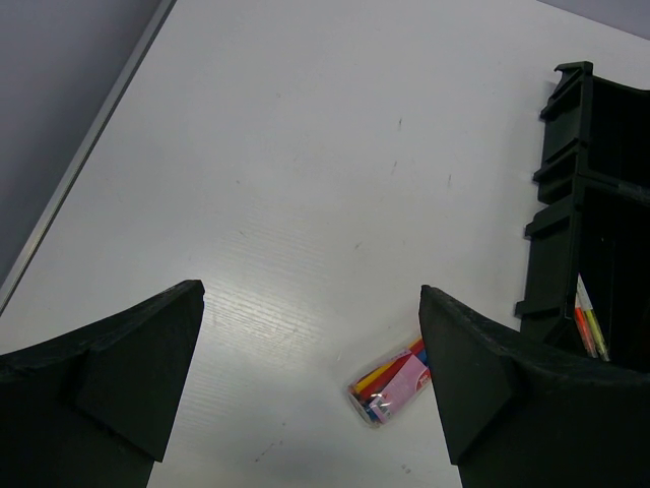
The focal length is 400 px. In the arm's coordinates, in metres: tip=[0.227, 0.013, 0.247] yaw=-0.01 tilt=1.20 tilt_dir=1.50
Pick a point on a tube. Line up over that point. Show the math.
Tube: pixel (391, 384)
Going straight down, the gripper lands at: (283, 343)
Offset right in the picture ≈ 0.089 m
Offset up in the picture ≈ -0.036 m
Picture right, in the arm's axes = (cos(yaw), sin(yaw)) = (cos(-0.01), sin(-0.01)) = (1.000, -0.010)
Picture up, in the arm's axes = (-sin(yaw), cos(yaw)) = (0.010, 1.000)
Move = offset right × picture right + offset up × picture up = 0.089 × (1.000, -0.010) + (-0.036) × (0.010, 1.000) = (0.089, -0.037) m
Goal = tip + move = (0.227, 0.013) + (0.089, -0.037) = (0.316, -0.024) m
Length of the move = √(0.089² + (-0.037)²) = 0.096 m
Lined up before the move (within 0.02 m)? 0.096 ≥ 0.02, so no
